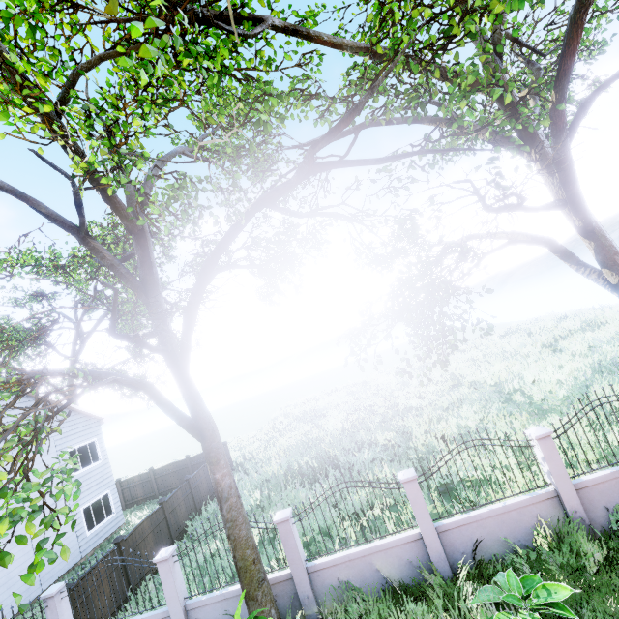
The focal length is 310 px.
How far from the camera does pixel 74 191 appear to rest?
5.92 meters

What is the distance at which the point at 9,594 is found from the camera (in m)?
12.0

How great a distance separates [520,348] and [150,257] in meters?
28.3

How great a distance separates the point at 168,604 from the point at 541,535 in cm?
919

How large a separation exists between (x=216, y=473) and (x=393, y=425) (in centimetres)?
1331

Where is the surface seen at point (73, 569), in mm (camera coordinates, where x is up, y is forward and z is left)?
(-12121, 14445, 11037)

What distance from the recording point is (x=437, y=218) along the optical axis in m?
6.33

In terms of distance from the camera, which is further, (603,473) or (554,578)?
(603,473)

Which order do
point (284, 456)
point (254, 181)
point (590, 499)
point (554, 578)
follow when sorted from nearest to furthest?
1. point (554, 578)
2. point (590, 499)
3. point (254, 181)
4. point (284, 456)

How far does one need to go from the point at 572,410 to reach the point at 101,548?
2353cm

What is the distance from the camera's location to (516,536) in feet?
23.8

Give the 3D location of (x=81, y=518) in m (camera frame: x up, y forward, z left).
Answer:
(-10.58, 15.63, 11.50)

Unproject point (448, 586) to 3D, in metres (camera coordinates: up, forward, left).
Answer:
(-6.11, 6.83, -3.06)

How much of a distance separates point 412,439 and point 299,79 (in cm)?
1569

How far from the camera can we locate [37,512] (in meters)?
3.68

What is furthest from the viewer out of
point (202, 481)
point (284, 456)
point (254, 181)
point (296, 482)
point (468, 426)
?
point (284, 456)

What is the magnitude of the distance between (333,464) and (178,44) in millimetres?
16681

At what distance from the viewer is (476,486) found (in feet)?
34.6

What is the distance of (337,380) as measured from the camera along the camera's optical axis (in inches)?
2035

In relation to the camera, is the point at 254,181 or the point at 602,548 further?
the point at 254,181

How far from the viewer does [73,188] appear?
5723 mm

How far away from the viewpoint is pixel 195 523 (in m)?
13.9

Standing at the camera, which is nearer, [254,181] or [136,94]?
[136,94]
